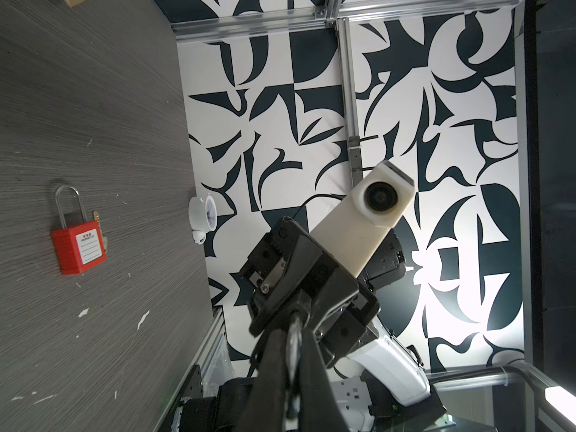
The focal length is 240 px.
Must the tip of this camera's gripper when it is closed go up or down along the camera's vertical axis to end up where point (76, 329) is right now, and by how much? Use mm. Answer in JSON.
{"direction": "down", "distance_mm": 67}

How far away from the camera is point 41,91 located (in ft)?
0.807

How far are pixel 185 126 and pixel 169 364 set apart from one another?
48.9cm

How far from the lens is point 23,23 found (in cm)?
23.1

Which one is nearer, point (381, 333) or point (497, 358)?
point (381, 333)

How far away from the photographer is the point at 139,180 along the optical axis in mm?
398

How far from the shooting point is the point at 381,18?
645 mm

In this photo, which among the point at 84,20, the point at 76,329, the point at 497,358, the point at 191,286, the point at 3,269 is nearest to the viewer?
the point at 3,269

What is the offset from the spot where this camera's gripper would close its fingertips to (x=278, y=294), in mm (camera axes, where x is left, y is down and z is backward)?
(5, -9, -34)

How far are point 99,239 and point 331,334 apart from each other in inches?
10.86

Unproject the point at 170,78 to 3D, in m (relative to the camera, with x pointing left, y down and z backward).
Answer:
(0.269, -0.295, -0.541)

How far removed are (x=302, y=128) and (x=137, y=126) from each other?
418 millimetres

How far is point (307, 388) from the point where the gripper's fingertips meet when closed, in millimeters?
32

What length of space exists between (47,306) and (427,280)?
0.825 metres

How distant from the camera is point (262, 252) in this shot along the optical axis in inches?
7.76

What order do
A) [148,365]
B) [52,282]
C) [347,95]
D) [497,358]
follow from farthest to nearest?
[497,358]
[347,95]
[148,365]
[52,282]

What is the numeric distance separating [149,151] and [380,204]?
1.396 feet

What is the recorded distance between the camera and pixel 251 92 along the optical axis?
674 mm

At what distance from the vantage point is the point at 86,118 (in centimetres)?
30.0

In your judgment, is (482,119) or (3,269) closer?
(3,269)

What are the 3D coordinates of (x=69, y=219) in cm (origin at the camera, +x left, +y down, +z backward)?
(24.1, 0.3, -26.7)

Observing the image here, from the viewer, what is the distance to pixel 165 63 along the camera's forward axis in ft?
1.715

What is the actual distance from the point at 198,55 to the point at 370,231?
28.41 inches

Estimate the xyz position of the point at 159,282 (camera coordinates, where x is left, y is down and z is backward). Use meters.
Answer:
(0.226, 0.109, -0.429)

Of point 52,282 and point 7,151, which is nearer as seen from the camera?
point 7,151

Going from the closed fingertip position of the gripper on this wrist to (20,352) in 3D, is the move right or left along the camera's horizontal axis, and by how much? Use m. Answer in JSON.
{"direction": "left", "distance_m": 0.230}

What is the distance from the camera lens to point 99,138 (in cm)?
31.8
